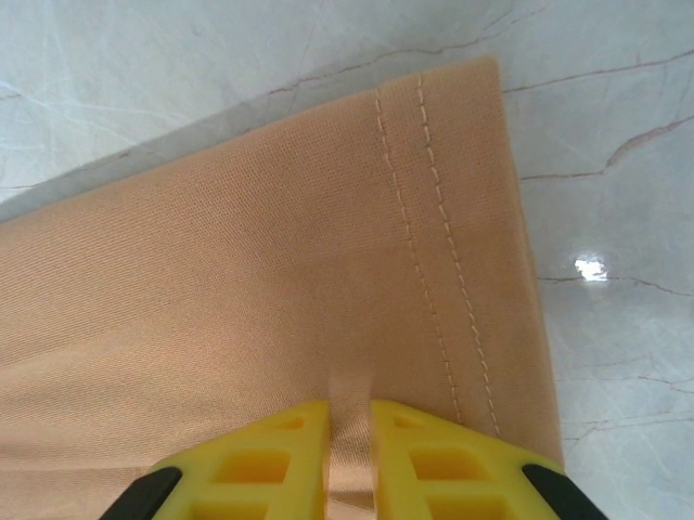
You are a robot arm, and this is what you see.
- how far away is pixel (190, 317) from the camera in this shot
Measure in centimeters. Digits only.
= 9.4
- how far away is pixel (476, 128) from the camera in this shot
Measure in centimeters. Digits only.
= 7.0
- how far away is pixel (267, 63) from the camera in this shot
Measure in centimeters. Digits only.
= 7.4
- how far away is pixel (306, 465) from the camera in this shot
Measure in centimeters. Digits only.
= 6.5
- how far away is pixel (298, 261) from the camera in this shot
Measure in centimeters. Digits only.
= 8.5
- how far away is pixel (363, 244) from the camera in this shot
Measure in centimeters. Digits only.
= 8.1
